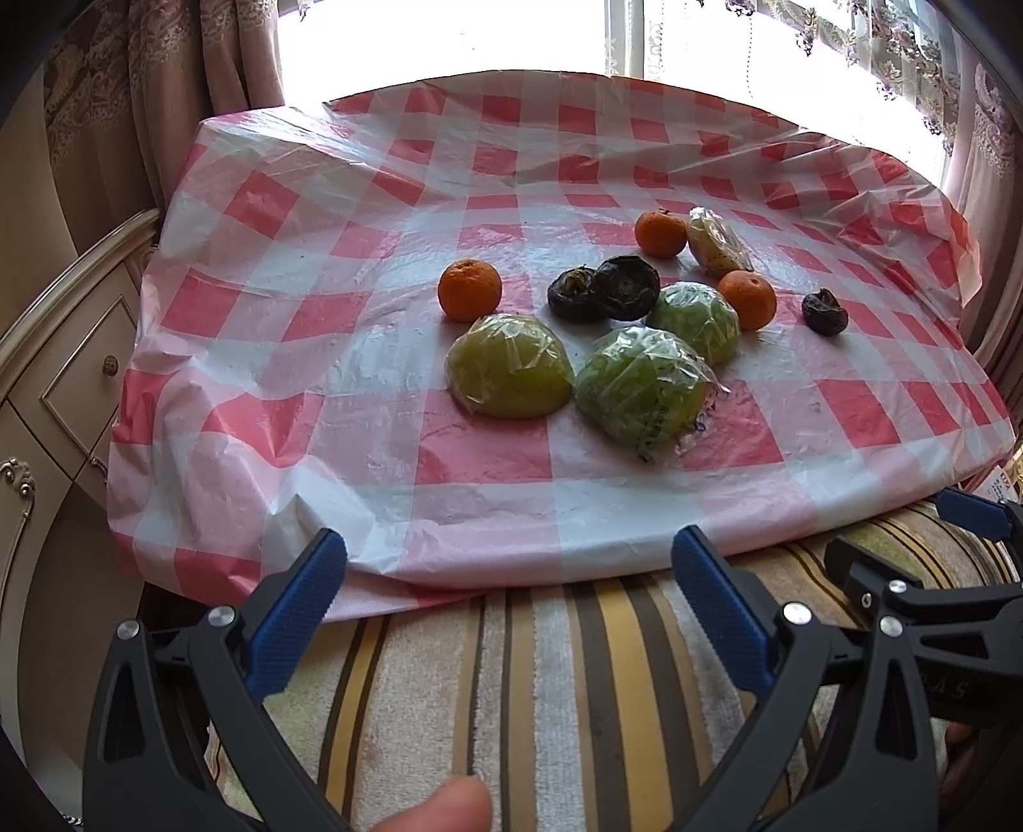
gripper opening for the plastic-wrapped green fruit @ (509,368) (inches): 2.3
the dark fruit @ (626,284) distance to camera (inches): 7.7
est. distance the dark fruit @ (626,284) to the plastic-wrapped green fruit @ (509,368) (inches): 3.4
